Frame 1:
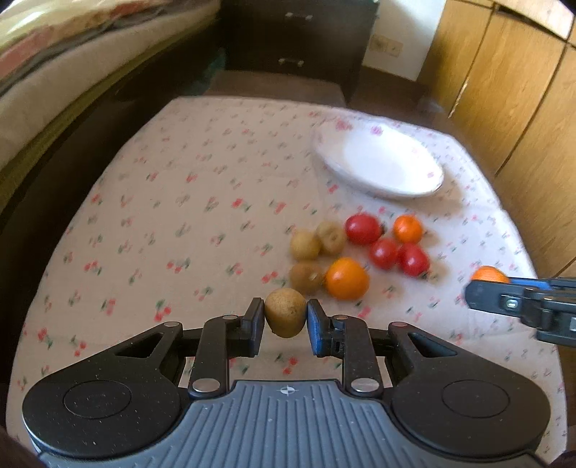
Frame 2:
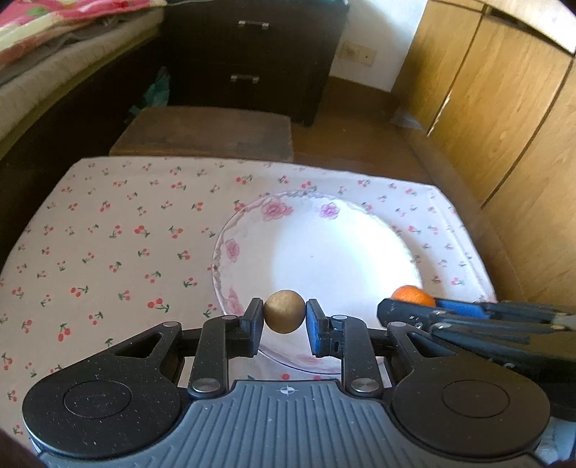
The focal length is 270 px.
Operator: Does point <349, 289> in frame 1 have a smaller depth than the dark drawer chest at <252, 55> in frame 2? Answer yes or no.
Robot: Yes
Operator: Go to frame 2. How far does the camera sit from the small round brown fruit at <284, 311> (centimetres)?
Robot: 14
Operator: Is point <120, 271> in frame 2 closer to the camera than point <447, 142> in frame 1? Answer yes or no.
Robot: Yes
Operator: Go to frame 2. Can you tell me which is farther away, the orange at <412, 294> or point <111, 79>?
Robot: point <111, 79>
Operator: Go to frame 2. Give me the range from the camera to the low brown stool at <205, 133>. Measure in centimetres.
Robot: 38
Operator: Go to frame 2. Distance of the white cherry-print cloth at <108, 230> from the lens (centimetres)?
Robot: 24
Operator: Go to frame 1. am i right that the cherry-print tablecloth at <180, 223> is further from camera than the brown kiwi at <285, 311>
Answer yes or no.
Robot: Yes
